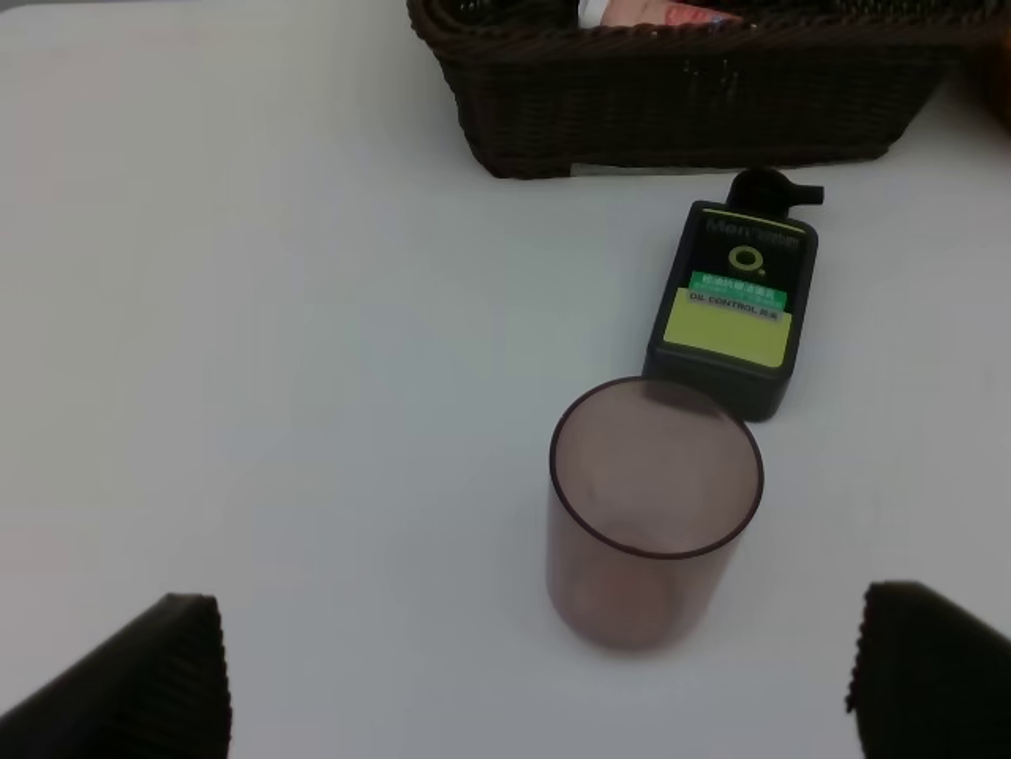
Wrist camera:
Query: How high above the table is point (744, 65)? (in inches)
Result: 3.1in
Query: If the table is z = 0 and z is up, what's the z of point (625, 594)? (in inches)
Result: 2.6in
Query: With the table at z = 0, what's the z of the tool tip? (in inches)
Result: 9.8in
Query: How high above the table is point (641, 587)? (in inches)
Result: 3.0in
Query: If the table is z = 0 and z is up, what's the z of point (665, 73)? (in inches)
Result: 2.9in
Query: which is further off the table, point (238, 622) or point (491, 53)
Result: Point (491, 53)
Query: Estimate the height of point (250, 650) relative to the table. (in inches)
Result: 0.0in
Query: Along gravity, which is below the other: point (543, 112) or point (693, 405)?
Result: Point (543, 112)
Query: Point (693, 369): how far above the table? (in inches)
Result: 1.2in
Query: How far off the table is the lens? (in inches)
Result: 14.5in
